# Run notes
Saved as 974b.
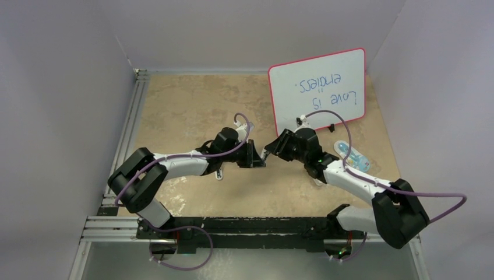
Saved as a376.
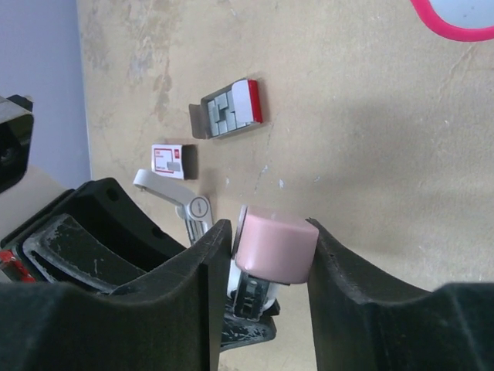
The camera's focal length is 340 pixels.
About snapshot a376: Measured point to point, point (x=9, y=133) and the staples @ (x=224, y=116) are 18.4cm apart.
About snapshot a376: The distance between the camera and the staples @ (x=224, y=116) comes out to 30.7cm.
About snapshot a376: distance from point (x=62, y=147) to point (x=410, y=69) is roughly 67.7cm
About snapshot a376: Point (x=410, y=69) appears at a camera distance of 18.6cm.
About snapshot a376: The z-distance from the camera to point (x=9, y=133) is 14.5cm.
